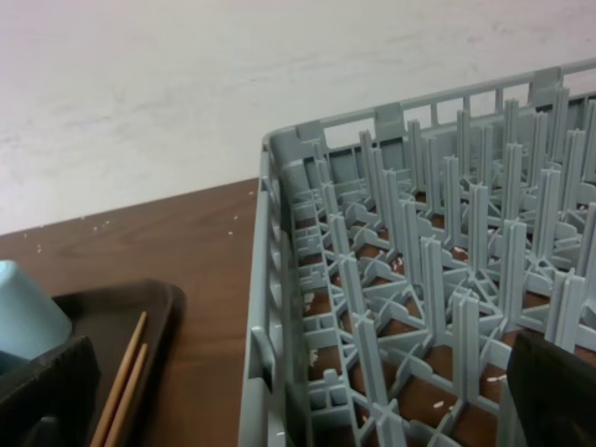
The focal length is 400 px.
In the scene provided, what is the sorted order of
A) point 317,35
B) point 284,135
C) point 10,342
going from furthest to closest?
point 317,35, point 284,135, point 10,342

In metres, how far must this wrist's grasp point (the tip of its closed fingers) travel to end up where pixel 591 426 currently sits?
0.056

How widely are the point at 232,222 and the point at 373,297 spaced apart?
25.1cm

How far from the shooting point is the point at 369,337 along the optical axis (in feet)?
0.667

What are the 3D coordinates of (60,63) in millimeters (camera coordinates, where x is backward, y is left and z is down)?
(-529, 312, -210)

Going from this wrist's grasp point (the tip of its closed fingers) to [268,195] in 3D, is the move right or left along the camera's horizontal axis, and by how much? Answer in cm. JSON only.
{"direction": "left", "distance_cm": 2.5}

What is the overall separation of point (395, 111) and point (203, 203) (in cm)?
29.5

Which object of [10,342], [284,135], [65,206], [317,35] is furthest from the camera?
[65,206]

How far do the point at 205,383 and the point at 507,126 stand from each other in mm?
380

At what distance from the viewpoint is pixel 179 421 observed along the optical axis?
0.281m

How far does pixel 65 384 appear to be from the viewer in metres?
0.076

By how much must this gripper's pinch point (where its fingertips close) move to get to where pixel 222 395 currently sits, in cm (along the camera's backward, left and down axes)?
(-19.7, 5.6, 9.0)

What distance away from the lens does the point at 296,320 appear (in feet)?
0.955

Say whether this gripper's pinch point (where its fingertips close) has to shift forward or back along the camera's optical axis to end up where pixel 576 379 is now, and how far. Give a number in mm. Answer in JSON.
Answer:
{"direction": "back", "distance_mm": 28}

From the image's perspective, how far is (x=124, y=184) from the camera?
2.011 ft

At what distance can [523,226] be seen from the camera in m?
0.255

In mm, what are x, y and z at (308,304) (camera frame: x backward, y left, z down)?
(-344, -9, 69)

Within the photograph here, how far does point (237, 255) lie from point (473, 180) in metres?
0.274

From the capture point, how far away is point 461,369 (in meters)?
0.228

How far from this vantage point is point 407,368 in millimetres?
258

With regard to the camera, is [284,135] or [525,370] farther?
[284,135]

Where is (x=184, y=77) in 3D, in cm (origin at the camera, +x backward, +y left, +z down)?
(-54.1, 15.2, -19.6)

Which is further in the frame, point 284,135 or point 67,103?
point 67,103

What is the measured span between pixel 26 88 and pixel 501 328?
626 mm

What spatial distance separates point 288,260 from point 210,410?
127mm

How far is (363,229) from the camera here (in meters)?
0.405

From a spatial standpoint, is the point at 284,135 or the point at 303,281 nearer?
the point at 303,281
